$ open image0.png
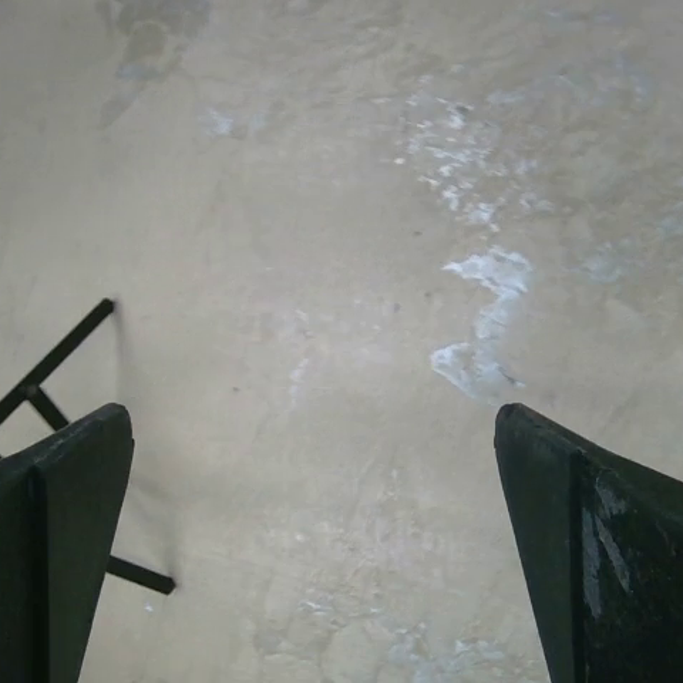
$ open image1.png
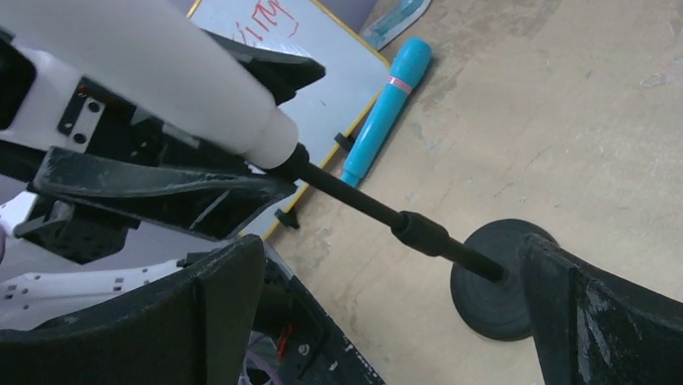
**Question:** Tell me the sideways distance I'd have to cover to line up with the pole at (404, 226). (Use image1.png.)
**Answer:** right 0.8cm

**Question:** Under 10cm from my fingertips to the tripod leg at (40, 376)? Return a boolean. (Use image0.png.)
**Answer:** false

